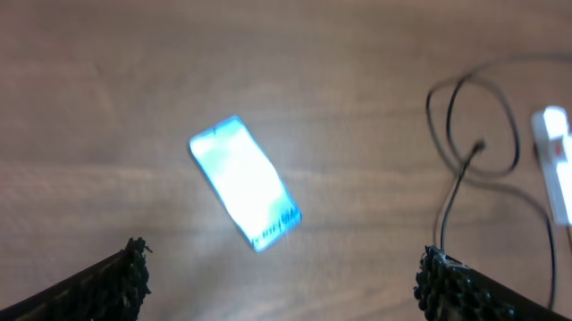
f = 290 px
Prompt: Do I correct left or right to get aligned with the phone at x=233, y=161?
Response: left

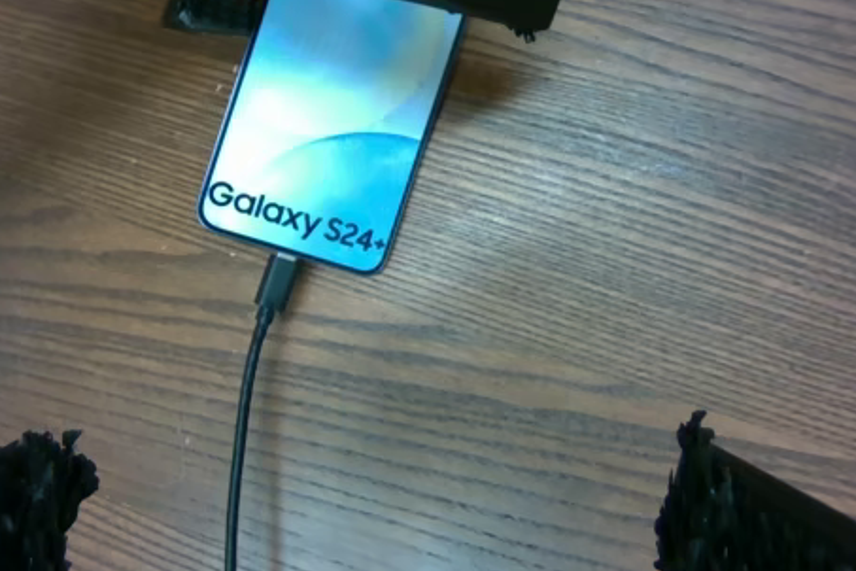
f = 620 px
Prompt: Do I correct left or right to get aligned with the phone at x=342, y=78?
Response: left

